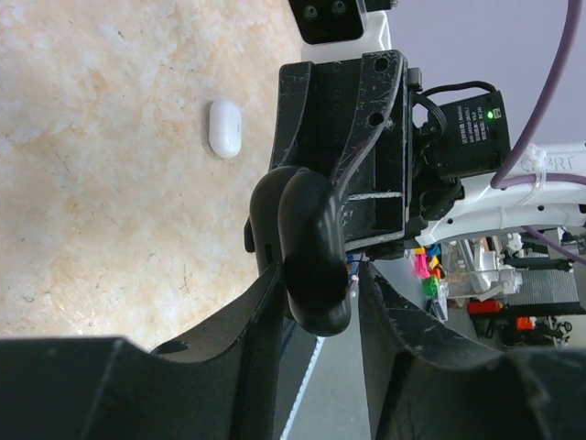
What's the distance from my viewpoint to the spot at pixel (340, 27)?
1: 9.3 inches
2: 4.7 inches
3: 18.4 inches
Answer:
1: 9.3 inches
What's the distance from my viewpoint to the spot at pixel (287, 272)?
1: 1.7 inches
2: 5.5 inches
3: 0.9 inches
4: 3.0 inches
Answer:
2: 5.5 inches
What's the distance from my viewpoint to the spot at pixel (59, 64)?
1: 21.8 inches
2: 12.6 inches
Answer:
2: 12.6 inches
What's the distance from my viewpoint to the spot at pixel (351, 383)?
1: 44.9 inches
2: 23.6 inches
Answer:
2: 23.6 inches
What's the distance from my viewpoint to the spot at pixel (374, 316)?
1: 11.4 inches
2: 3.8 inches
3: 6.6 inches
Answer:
2: 3.8 inches
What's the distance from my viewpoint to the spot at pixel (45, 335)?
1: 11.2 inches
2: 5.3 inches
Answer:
1: 11.2 inches
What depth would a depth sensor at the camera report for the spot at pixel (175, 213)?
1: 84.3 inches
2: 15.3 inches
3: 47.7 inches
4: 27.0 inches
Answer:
2: 15.3 inches
